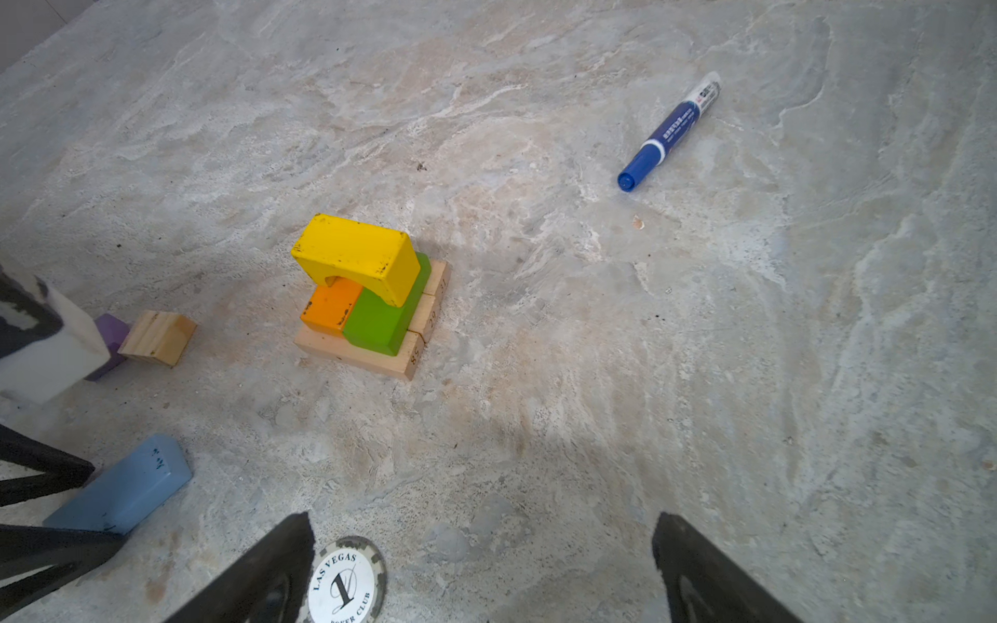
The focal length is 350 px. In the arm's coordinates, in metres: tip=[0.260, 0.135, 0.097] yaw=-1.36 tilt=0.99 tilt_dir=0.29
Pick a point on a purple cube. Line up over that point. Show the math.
Purple cube: pixel (112, 329)
Spot straight below the gripper: (495, 542)
Offset right in the picture ≈ -0.249 m
Offset up in the picture ≈ 0.117 m
Picture right, in the arm's axes = (cos(yaw), sin(yaw)) = (cos(-1.36), sin(-1.36)) = (0.209, -0.978)
Picture up, in the arm's axes = (-sin(yaw), cos(yaw)) = (0.978, 0.209)
Move = offset right × picture right + offset up × picture up = -0.249 × (0.209, -0.978) + 0.117 × (0.978, 0.209) = (0.062, 0.268) m
New position = tip + move = (0.260, 0.135) + (0.062, 0.268) = (0.322, 0.403) m
Distance to move = √(0.062² + 0.268²) = 0.275 m
Lined up to begin with (within 0.02 m)? 0.275 ≥ 0.02, so no
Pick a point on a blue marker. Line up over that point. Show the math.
Blue marker: pixel (690, 109)
Spot straight below the gripper: (495, 542)
Offset right in the picture ≈ 0.157 m
Offset up in the picture ≈ 0.266 m
Picture right, in the arm's axes = (cos(yaw), sin(yaw)) = (cos(-1.36), sin(-1.36)) = (0.209, -0.978)
Picture up, in the arm's axes = (-sin(yaw), cos(yaw)) = (0.978, 0.209)
Move = offset right × picture right + offset up × picture up = 0.157 × (0.209, -0.978) + 0.266 × (0.978, 0.209) = (0.293, -0.098) m
New position = tip + move = (0.260, 0.135) + (0.293, -0.098) = (0.553, 0.037) m
Distance to move = √(0.293² + (-0.098)²) = 0.309 m
Lined up to begin with (within 0.02 m)? 0.309 ≥ 0.02, so no
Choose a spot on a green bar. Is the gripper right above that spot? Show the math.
Green bar: pixel (375, 327)
Spot straight below the gripper: (495, 542)
Offset right in the picture ≈ -0.062 m
Offset up in the picture ≈ 0.097 m
Picture right, in the arm's axes = (cos(yaw), sin(yaw)) = (cos(-1.36), sin(-1.36)) = (0.209, -0.978)
Picture up, in the arm's axes = (-sin(yaw), cos(yaw)) = (0.978, 0.209)
Move = offset right × picture right + offset up × picture up = -0.062 × (0.209, -0.978) + 0.097 × (0.978, 0.209) = (0.082, 0.081) m
New position = tip + move = (0.260, 0.135) + (0.082, 0.081) = (0.342, 0.216) m
Distance to move = √(0.082² + 0.081²) = 0.115 m
Lined up (within 0.02 m)? 0.115 ≥ 0.02, so no
